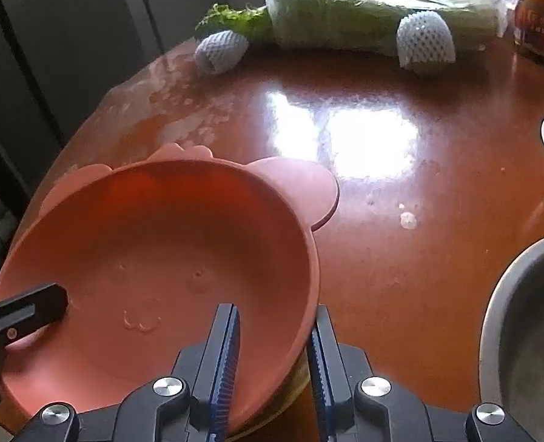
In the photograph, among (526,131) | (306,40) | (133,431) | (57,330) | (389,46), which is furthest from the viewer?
(306,40)

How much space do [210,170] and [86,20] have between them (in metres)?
0.944

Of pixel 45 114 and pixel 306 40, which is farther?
pixel 45 114

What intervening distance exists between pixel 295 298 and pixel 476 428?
3.03 inches

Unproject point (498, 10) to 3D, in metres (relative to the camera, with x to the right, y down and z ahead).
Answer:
(0.261, -0.242, 0.322)

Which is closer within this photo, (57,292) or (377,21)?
(57,292)

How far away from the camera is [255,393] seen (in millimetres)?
107

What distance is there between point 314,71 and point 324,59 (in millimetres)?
37

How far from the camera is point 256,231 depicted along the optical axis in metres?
0.156

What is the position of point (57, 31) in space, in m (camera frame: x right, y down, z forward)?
(-0.617, -0.539, 0.843)

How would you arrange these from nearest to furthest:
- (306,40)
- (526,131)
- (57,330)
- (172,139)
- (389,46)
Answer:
(57,330) → (526,131) → (172,139) → (389,46) → (306,40)

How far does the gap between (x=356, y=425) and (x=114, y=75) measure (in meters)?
1.069

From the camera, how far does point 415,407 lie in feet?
0.231

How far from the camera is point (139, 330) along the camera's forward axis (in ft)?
0.497

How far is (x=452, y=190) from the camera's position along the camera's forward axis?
238 mm

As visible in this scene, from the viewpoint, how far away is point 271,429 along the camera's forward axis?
0.511 feet

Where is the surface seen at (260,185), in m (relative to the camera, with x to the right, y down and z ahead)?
(-0.005, -0.014, 0.153)

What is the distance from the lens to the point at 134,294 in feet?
0.534

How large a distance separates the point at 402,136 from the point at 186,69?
0.339m

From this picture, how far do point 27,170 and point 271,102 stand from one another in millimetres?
1431

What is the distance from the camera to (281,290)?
138mm

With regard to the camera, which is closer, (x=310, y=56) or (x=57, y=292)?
(x=57, y=292)

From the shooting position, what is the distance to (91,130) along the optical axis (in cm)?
41.9
